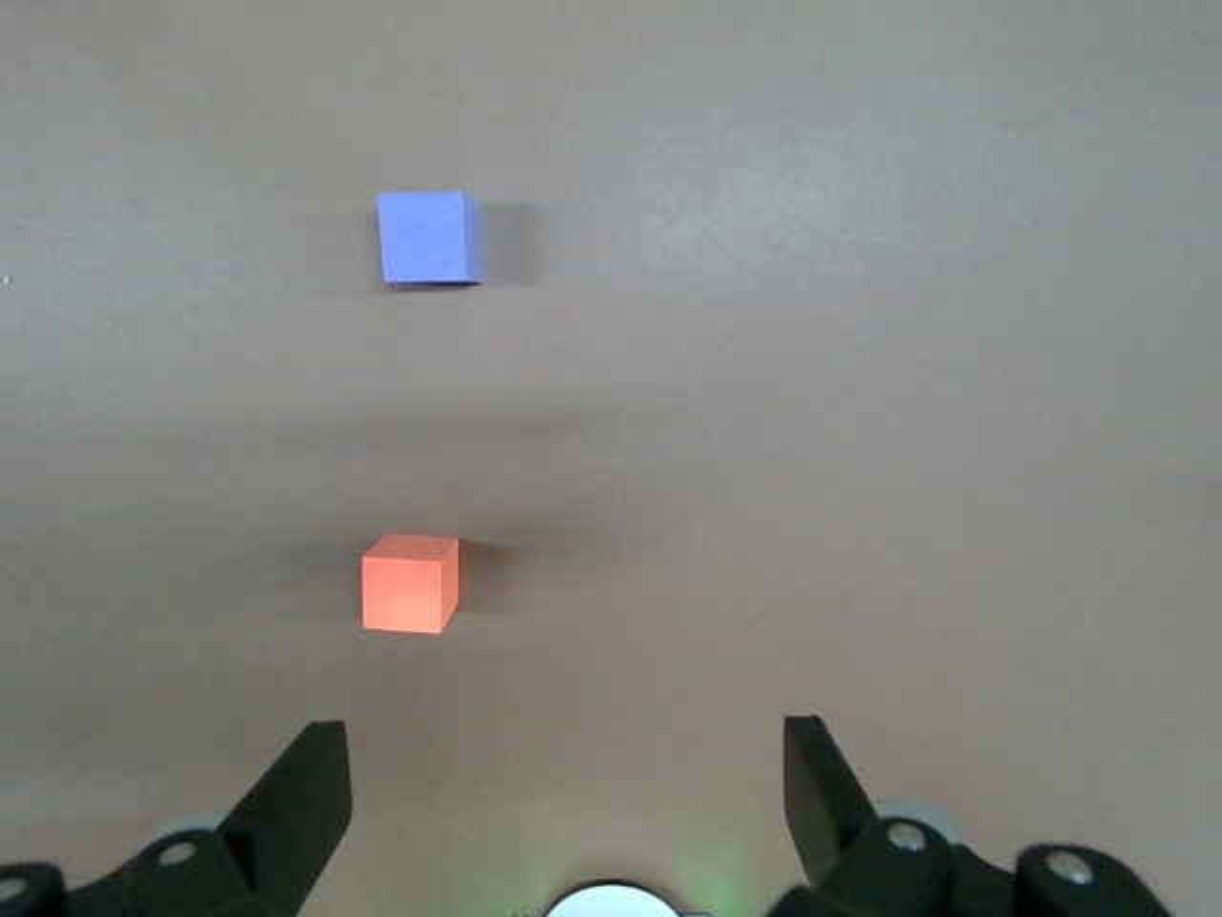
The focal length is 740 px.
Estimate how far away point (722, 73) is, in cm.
53.9
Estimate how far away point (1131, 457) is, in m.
0.60
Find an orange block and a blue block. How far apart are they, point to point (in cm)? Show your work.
Orange block: at (409, 572), depth ≈ 57.3 cm
Blue block: at (430, 228), depth ≈ 50.8 cm
Offset across the image ≈ 24.9 cm
Depth offset = 57.3 - 50.8 = 6.5 cm
Distance = √(offset across the image² + depth offset²) = √(24.9² + 6.5²) = 25.7 cm
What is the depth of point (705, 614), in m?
0.64
